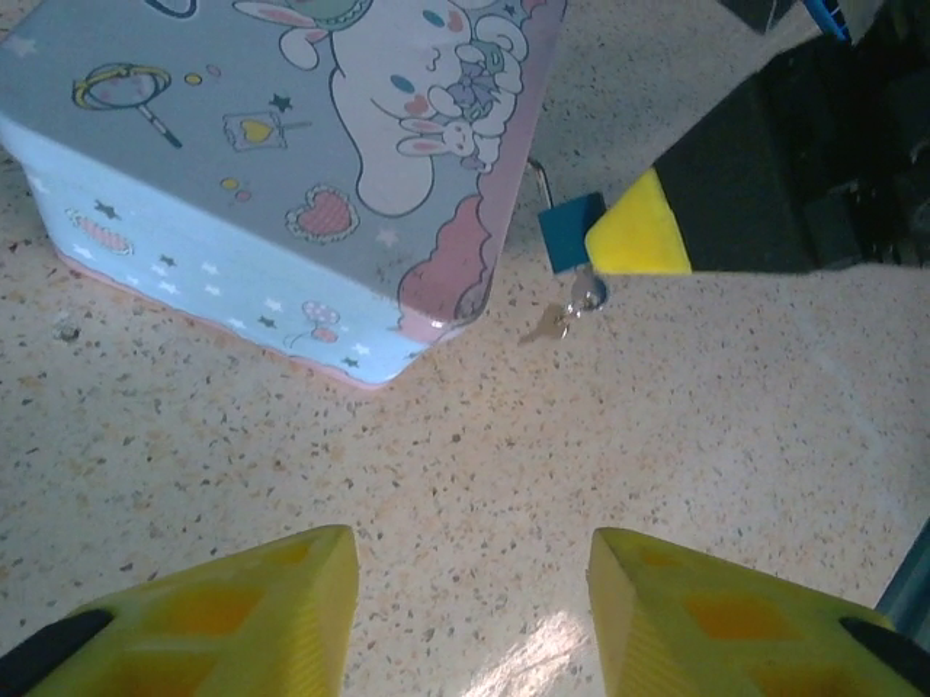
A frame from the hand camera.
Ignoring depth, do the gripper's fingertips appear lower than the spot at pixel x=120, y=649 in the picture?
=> no
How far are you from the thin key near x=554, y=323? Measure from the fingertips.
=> approximately 18.1 centimetres
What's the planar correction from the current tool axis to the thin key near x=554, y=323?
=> 3.7 centimetres right and 3.7 centimetres down
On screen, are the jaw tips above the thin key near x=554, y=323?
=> no
